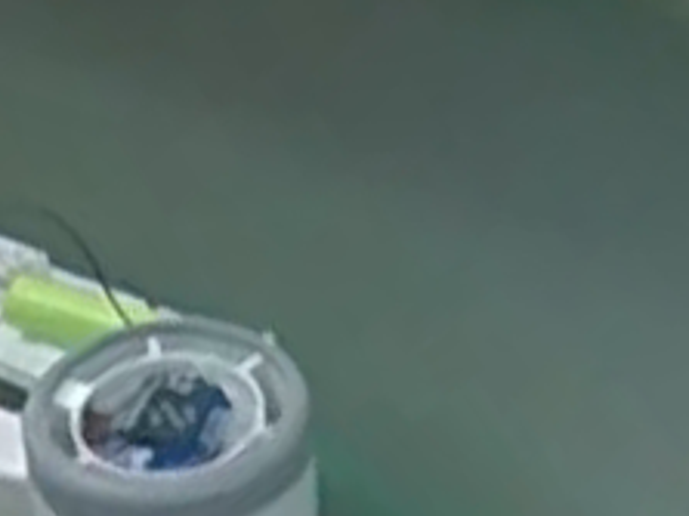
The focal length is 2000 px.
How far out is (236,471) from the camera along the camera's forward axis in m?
0.403

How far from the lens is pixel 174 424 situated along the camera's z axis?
0.414 metres

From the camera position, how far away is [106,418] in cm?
42.0

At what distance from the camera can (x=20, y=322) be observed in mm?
523

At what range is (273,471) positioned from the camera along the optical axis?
1.327ft

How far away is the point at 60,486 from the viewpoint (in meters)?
0.404

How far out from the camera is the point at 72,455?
1.335 ft

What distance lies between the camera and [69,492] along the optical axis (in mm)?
404

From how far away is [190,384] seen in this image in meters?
0.421
